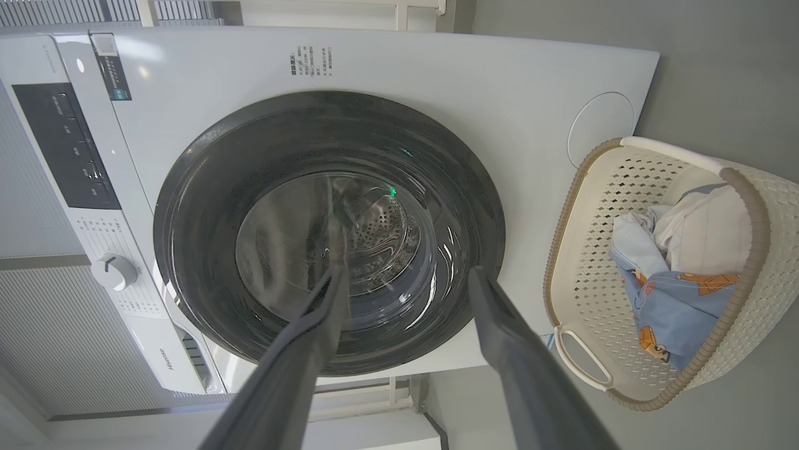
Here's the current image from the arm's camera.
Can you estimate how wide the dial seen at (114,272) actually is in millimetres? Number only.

53

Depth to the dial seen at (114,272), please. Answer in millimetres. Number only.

405

